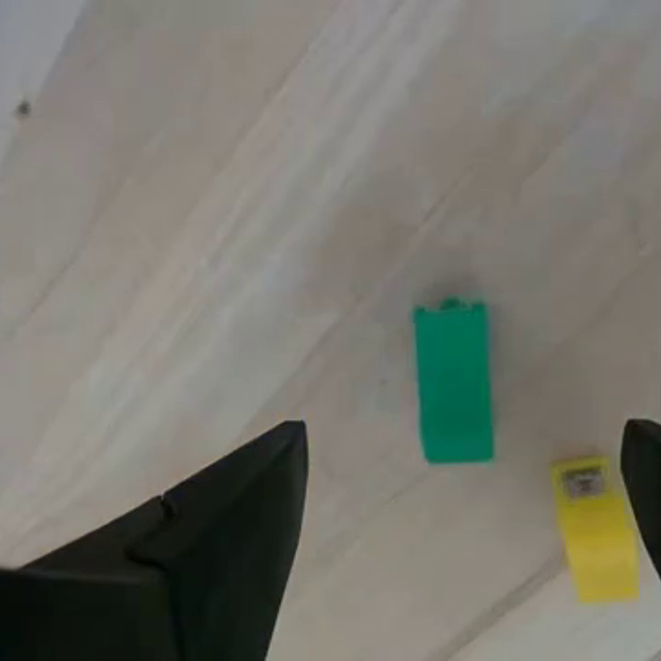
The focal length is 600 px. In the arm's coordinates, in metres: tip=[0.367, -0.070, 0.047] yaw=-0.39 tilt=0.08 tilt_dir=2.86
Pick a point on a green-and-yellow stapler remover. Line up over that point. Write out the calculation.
Green-and-yellow stapler remover: at (454, 382)
Going straight down, the gripper lands at: (462, 371)
Error right in the image ≈ -0.002 m
Error up in the image ≈ -0.003 m
Image right, in the arm's axes = (cos(yaw), sin(yaw)) = (cos(-0.39), sin(-0.39)) = (0.925, -0.380)
Image up, in the arm's axes = (-sin(yaw), cos(yaw)) = (0.380, 0.925)
Move = error right × image right + error up × image up = -0.002 × (0.925, -0.380) + (-0.003) × (0.380, 0.925) = (-0.003, -0.002) m
Goal = tip + move = (0.367, -0.070) + (-0.003, -0.002) = (0.364, -0.072) m
Length of the move = √((-0.003)² + (-0.002)²) = 0.004 m
Lined up before the move (within 0.02 m)? 0.004 < 0.02, so yes
